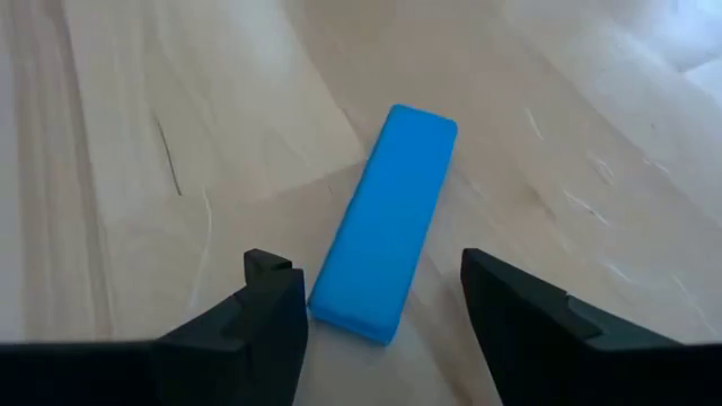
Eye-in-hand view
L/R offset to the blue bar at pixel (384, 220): left: 0.004 m
